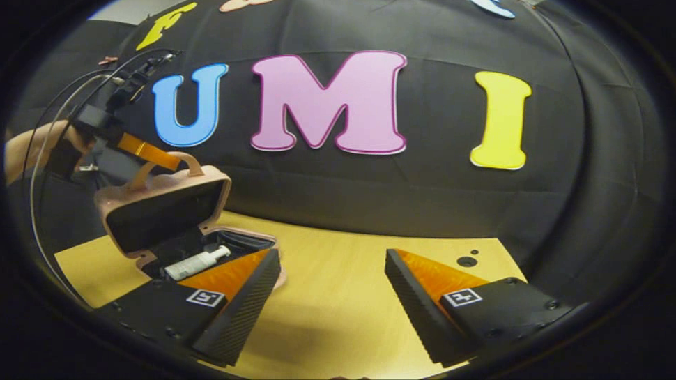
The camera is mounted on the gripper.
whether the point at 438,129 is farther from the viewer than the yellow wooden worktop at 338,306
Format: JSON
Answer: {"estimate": true}
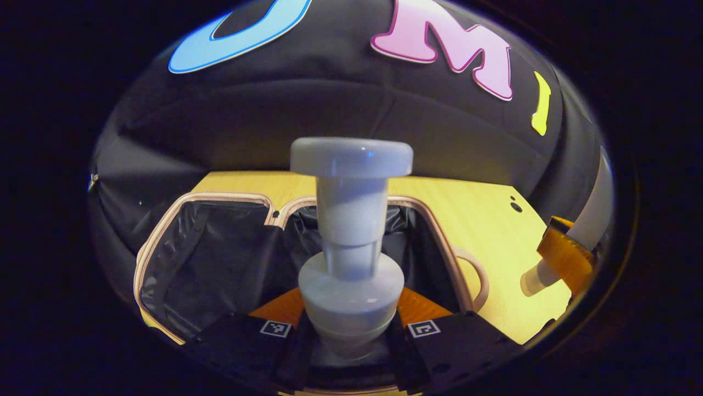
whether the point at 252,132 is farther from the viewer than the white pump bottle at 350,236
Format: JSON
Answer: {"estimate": true}
